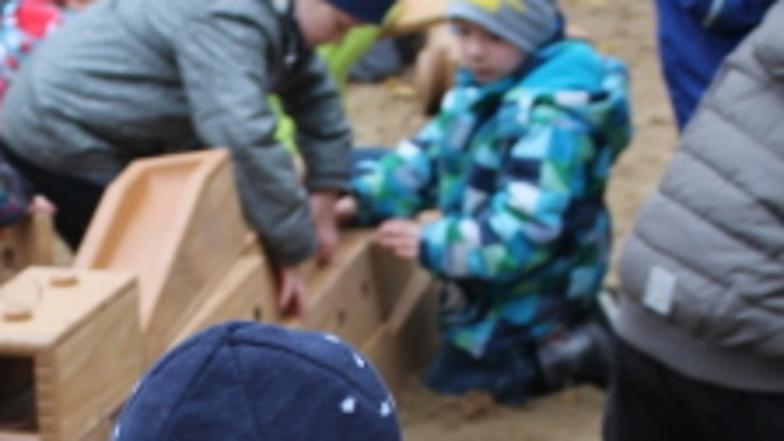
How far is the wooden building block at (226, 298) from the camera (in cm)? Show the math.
Edge pixels: (182, 333), (276, 317)
Actual span ≈ 20.9 cm
Span in the image = √((276 − 182)² + (333 − 317)²) = 95 px
Focal length ≈ 1950 px
Depth = focal length × actual span / span in the image = 1950 × 20.9 / 95 = 429.0 cm
